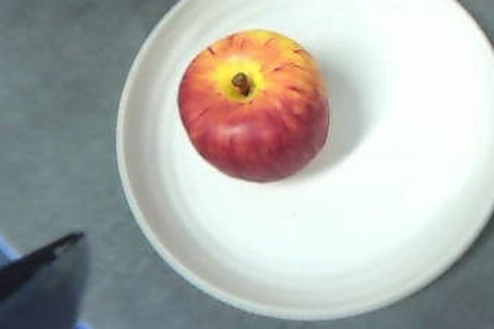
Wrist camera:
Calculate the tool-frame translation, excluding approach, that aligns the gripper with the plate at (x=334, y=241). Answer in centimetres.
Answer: It's 0.6 centimetres to the right and 10.2 centimetres down.
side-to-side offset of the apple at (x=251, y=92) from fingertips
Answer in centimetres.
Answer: I'd say 3.2 centimetres to the left.
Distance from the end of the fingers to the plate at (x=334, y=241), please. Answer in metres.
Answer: Distance is 0.208 metres.
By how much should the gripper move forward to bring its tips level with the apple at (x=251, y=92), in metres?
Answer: About 0.166 metres, forward only.
